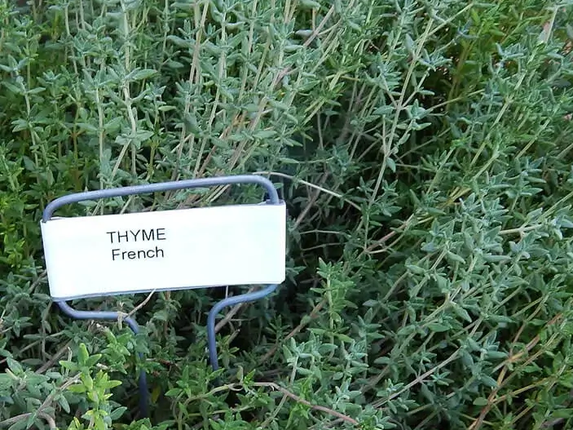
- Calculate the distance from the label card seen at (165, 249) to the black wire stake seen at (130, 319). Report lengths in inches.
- 1.2 in
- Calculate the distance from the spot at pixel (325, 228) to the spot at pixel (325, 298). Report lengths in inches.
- 3.6 in
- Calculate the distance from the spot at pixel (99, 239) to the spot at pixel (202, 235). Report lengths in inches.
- 1.5 in
